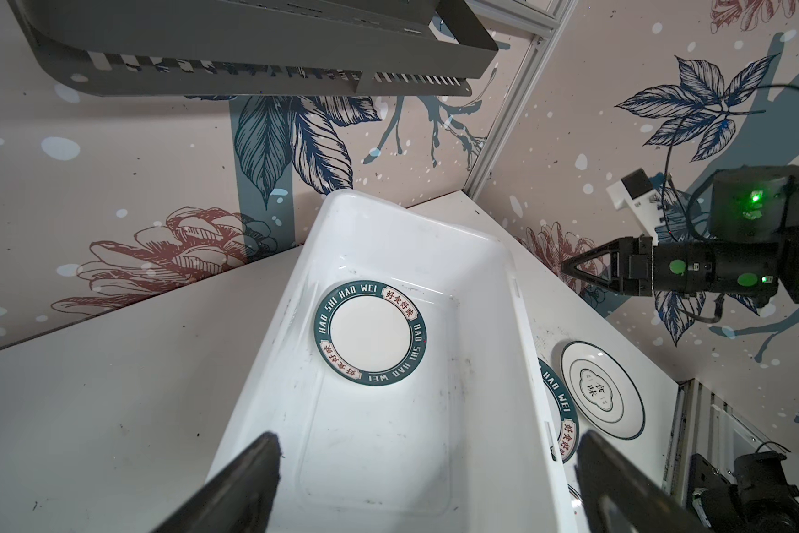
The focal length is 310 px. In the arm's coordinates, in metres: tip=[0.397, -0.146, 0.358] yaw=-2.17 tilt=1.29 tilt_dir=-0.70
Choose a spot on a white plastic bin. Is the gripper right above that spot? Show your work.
White plastic bin: at (418, 462)
Going straight down, the gripper lands: below the image
Gap right in the image ≈ 0.103 m
Gap up in the image ≈ 0.099 m
Image right, in the arm's axes = (cos(yaw), sin(yaw)) = (cos(-2.17), sin(-2.17)) = (-0.564, -0.826)
Image up, in the arm's axes = (-sin(yaw), cos(yaw)) = (0.826, -0.564)
Move = gap right × image right + gap up × image up = 0.103 × (-0.564, -0.826) + 0.099 × (0.826, -0.564) = (0.024, -0.141) m
Target = tip + move = (0.397, -0.146) + (0.024, -0.141) = (0.421, -0.287) m
Distance to move = √(0.024² + (-0.141)²) = 0.143 m
Lined up (within 0.02 m)? 0.143 ≥ 0.02, so no
